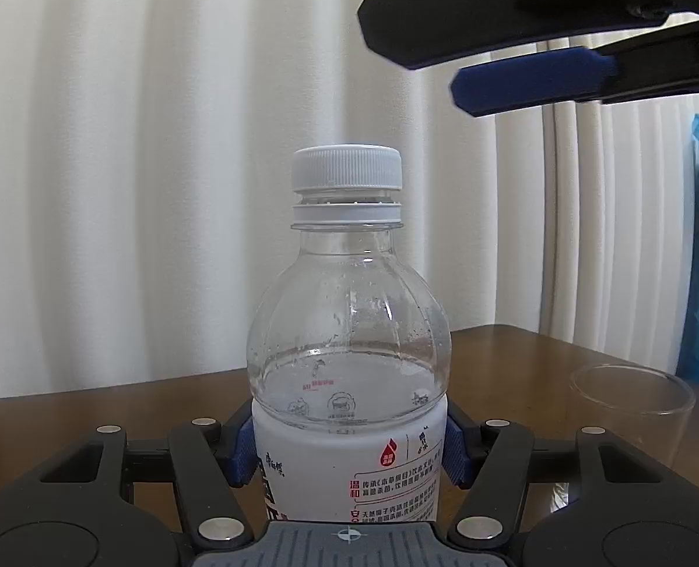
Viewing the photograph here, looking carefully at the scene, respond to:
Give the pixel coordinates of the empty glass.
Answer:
(633,413)

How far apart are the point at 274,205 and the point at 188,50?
211 millimetres

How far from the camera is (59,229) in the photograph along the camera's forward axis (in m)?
0.370

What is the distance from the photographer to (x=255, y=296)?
1.642 ft

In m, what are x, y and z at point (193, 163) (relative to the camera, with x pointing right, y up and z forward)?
(-0.165, 0.129, 0.429)

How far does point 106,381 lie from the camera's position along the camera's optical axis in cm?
40.9

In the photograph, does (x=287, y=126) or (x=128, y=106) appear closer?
(x=128, y=106)

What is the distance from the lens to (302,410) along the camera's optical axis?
9.6 centimetres

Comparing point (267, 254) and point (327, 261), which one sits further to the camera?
point (267, 254)

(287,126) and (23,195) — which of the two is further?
(287,126)

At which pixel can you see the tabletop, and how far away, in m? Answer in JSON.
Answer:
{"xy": [59, 413], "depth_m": 0.324}

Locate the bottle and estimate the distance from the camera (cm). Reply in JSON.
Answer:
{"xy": [350, 383], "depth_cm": 9.5}

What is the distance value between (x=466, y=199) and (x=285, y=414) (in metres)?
0.554

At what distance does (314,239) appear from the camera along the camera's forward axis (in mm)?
103

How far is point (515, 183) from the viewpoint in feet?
2.106

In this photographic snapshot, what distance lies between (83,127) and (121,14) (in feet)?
0.466

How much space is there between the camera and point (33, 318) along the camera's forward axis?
1.226 ft

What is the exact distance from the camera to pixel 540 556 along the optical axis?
0.051 metres

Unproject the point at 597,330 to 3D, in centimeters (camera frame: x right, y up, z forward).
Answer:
(45.2, -8.2, 69.6)

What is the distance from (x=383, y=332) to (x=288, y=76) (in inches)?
18.28
